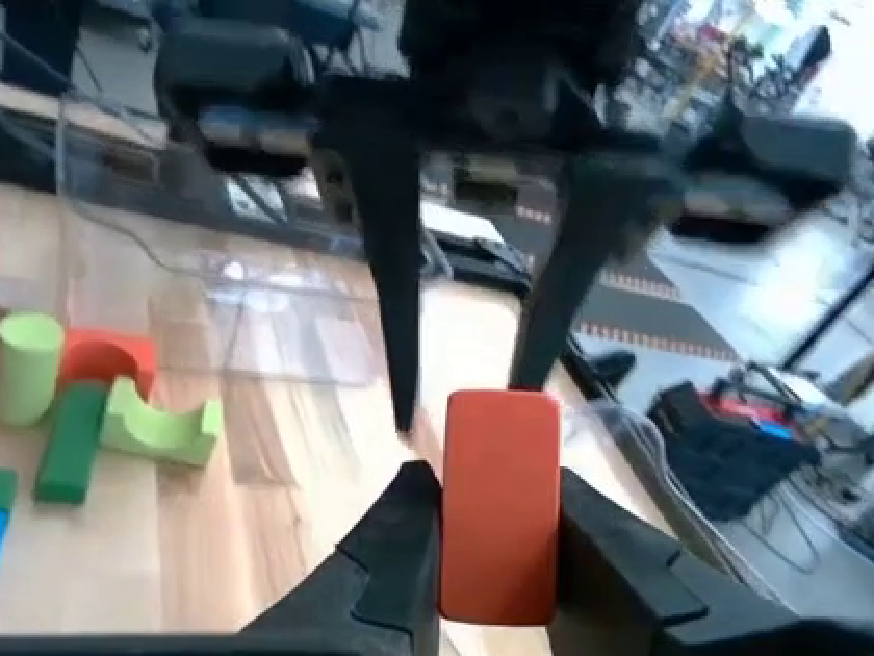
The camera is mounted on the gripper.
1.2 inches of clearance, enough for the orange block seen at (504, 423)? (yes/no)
yes

